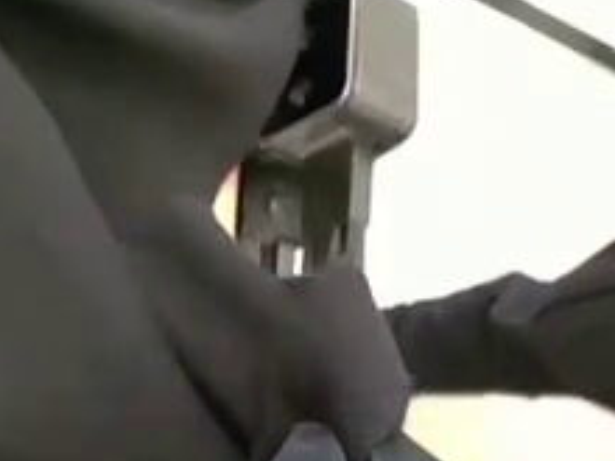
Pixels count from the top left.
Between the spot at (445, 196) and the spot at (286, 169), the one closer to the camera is the spot at (286, 169).
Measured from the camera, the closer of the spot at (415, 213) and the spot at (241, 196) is the spot at (241, 196).
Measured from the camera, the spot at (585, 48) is 185 centimeters away.
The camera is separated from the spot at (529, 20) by 175 centimeters.
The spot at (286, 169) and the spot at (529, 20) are 159 centimeters apart.
